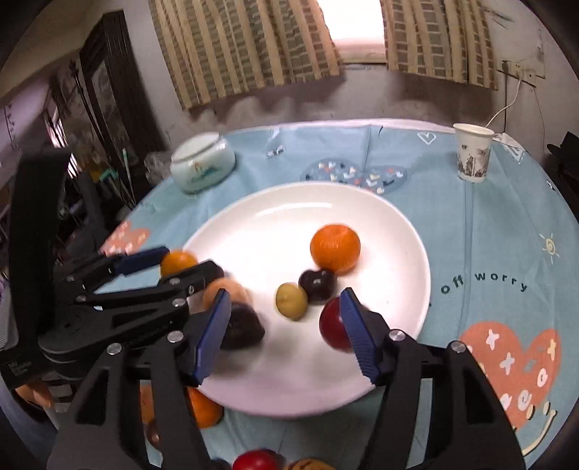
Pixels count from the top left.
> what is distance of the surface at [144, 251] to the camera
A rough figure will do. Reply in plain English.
From where the picture was taken, the surface at [144, 251] is about 169 millimetres away.
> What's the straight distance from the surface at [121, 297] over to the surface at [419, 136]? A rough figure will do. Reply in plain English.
The straight-line distance between the surface at [121, 297] and the surface at [419, 136] is 503 millimetres.
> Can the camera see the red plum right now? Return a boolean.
true
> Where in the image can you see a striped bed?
I can't tell, because I don't see any striped bed.
